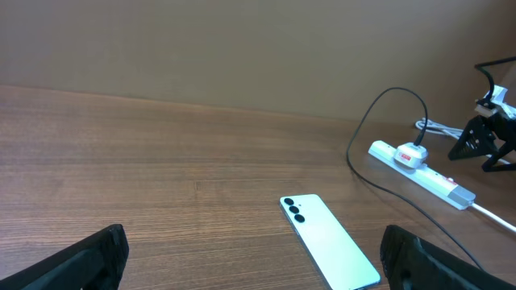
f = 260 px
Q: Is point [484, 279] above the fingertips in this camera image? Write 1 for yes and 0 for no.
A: 0.
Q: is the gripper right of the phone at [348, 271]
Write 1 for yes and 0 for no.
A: 0
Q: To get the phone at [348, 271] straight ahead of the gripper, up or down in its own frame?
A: Down.
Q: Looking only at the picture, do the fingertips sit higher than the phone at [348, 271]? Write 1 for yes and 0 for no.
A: 1.
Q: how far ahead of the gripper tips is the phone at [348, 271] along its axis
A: 13.2 cm.
